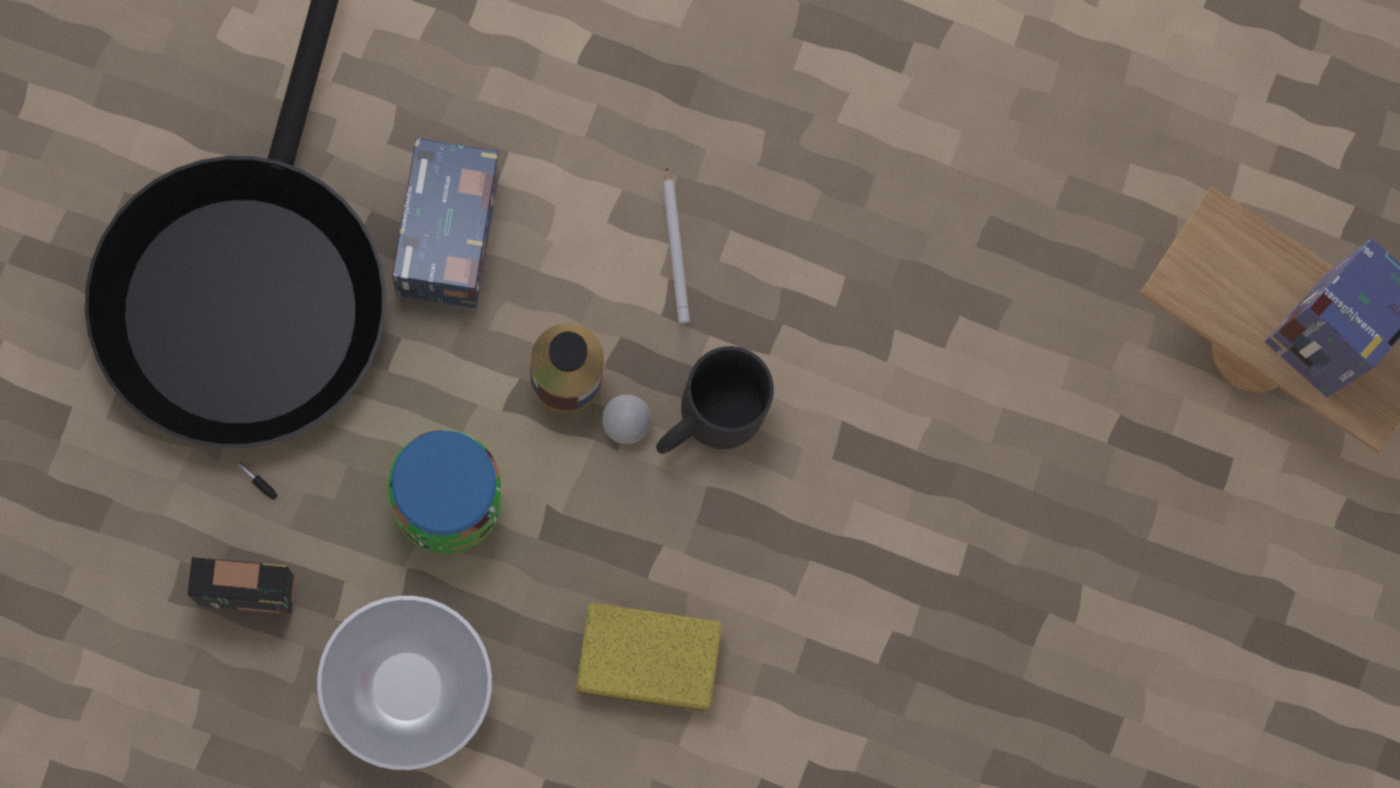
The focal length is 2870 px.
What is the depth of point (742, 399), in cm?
235.6
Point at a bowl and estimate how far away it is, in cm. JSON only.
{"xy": [404, 682], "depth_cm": 229.8}
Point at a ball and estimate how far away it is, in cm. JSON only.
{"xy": [626, 419], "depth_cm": 231.1}
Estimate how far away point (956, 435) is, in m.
2.366
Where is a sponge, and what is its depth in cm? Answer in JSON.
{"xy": [648, 657], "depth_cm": 228.4}
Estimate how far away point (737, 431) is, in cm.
226.8
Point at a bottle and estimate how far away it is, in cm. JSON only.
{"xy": [566, 368], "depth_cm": 223.2}
